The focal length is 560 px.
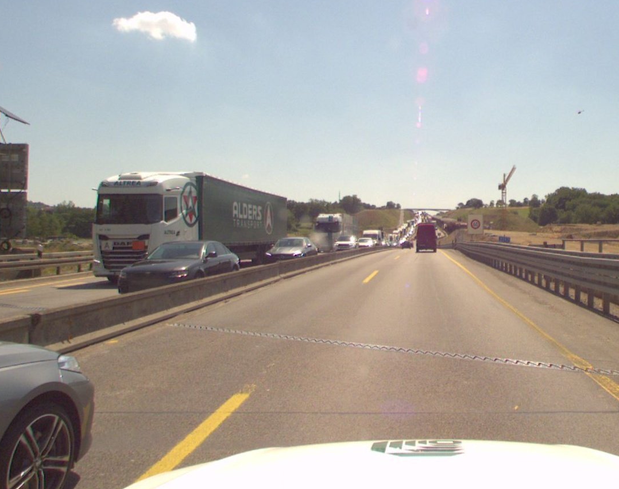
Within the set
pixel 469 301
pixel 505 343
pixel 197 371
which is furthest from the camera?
pixel 469 301

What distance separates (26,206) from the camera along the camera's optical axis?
73.6 ft

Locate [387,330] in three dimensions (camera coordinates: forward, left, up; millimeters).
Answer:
(8811, -1283, -1346)

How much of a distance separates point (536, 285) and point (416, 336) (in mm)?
9210

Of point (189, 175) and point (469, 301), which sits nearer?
point (469, 301)

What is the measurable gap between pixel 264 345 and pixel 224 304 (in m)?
5.17

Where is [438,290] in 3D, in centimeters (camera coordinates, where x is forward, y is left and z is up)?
(1486, -358, -125)

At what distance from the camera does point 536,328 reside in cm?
855

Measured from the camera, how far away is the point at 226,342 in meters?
8.31

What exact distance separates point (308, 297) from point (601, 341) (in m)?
7.69

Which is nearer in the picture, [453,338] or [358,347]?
[358,347]

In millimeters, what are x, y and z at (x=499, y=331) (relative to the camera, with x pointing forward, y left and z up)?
(8482, -3032, -1367)

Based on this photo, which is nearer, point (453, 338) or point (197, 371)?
point (197, 371)

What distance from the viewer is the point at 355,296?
1389 cm

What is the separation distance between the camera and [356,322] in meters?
9.68

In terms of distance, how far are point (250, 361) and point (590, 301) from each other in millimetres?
8032

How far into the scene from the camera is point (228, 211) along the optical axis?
24961 mm

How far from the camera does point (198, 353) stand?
25.1ft

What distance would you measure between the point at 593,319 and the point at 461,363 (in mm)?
4407

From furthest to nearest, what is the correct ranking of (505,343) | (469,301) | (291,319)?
(469,301) → (291,319) → (505,343)

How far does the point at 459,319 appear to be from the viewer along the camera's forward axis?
9.77 meters

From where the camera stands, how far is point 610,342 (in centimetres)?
719

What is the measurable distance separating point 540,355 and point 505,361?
0.62m
